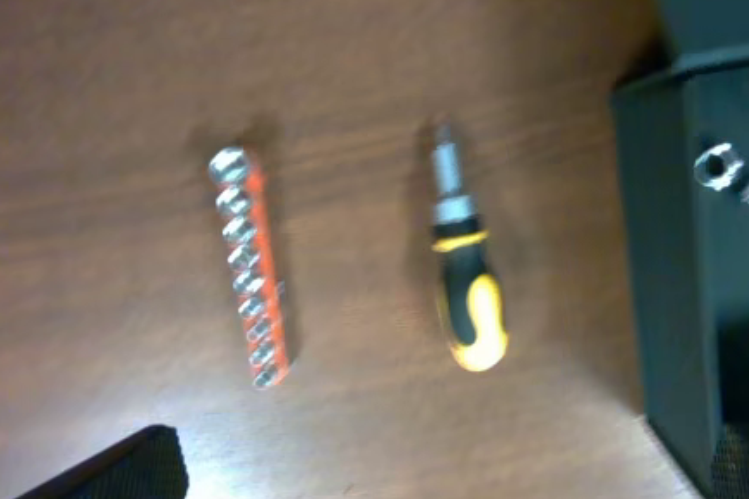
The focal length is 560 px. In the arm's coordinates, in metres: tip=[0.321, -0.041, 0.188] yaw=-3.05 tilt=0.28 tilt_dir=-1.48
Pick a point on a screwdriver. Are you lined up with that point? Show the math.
Screwdriver: at (472, 303)
Spot straight below the gripper: (451, 260)
Gap right in the image ≈ 0.010 m
Gap up in the image ≈ -0.019 m
Image right, in the arm's axes = (cos(yaw), sin(yaw)) = (cos(-3.05), sin(-3.05)) = (-0.996, -0.091)
Image up, in the arm's axes = (-sin(yaw), cos(yaw)) = (0.091, -0.996)
Move = gap right * image right + gap up * image up = 0.010 * (-0.996, -0.091) + (-0.019) * (0.091, -0.996) = (-0.012, 0.018) m
New position = tip + move = (0.321, -0.041) + (-0.012, 0.018) = (0.309, -0.023) m
Length of the move = sqrt((-0.012)^2 + 0.018^2) = 0.022 m
Lined up (within 0.02 m)? 0.022 >= 0.02, so no
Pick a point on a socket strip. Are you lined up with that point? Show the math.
Socket strip: at (237, 175)
Spot straight below the gripper: (451, 260)
Gap right in the image ≈ -0.100 m
Gap up in the image ≈ 0.039 m
Image right, in the arm's axes = (cos(yaw), sin(yaw)) = (cos(-3.05), sin(-3.05)) = (-0.996, -0.091)
Image up, in the arm's axes = (-sin(yaw), cos(yaw)) = (0.091, -0.996)
Move = gap right * image right + gap up * image up = -0.100 * (-0.996, -0.091) + 0.039 * (0.091, -0.996) = (0.103, -0.030) m
New position = tip + move = (0.321, -0.041) + (0.103, -0.030) = (0.424, -0.071) m
Length of the move = sqrt(0.103^2 + (-0.030)^2) = 0.107 m
Lined up (within 0.02 m)? 0.107 >= 0.02, so no
